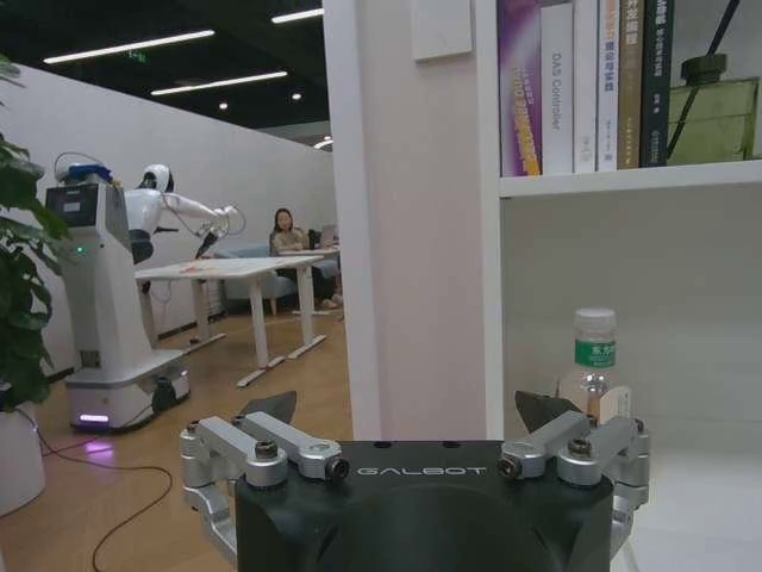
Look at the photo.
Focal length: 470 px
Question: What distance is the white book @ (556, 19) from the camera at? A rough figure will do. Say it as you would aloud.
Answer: Forty-seven centimetres

